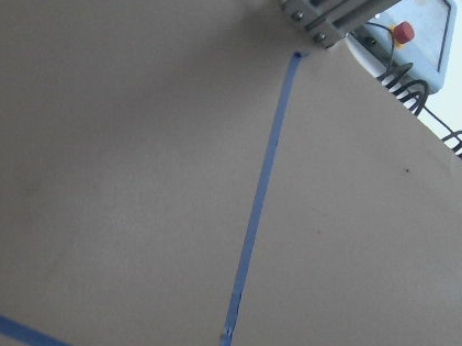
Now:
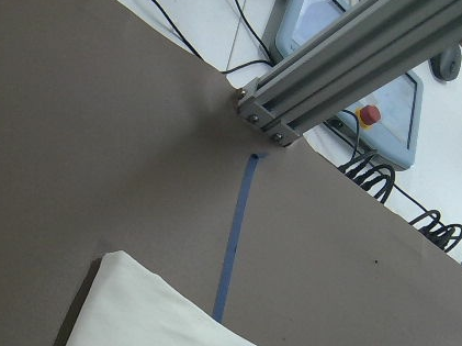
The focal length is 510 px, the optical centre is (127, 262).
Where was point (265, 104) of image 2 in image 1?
[311, 0]
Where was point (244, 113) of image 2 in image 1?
[289, 9]
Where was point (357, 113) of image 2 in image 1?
[392, 30]
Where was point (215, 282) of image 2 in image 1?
[257, 173]
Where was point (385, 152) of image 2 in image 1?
[417, 72]
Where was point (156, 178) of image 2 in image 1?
[204, 66]
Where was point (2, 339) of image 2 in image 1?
[63, 203]
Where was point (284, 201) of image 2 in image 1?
[324, 102]
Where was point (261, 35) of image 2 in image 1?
out of view
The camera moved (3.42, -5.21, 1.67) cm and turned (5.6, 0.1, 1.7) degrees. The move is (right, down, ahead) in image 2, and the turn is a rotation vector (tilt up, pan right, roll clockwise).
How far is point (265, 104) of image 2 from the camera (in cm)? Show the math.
Match in image 1: (311, 0)
Lens distortion: small
With the camera's turn undone = (311, 0) rotated by (-5.6, -0.1, -1.7) degrees = (295, 55)
Shift in y = 55 - 104 = -49 px
Pixels from centre = 55 - 262 = -207 px
Depth = (focal length * move down - pixels from centre * move ahead) / shift = (510 * (-5.21) - (-207) * 1.67) / (-49) = (-2657.1 - (-345.69)) / (-49) = -2311.41 / (-49) = 47.2 cm
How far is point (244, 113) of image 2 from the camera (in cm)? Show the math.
Match in image 1: (289, 9)
Lens distortion: small
With the camera's turn undone = (289, 9) rotated by (-5.6, -0.1, -1.7) degrees = (275, 64)
Shift in y = 64 - 113 = -49 px
Pixels from centre = 64 - 262 = -198 px
Depth = (focal length * move down - pixels from centre * move ahead) / shift = (510 * (-5.21) - (-198) * 1.67) / (-49) = (-2657.1 - (-330.66)) / (-49) = -2326.44 / (-49) = 47.5 cm
